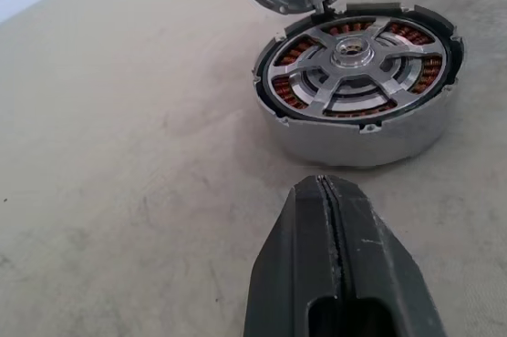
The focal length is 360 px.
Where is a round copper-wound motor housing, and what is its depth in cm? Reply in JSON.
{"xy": [357, 85], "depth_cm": 14.6}
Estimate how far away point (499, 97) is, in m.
0.151
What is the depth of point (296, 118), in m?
0.139
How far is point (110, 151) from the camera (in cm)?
20.1
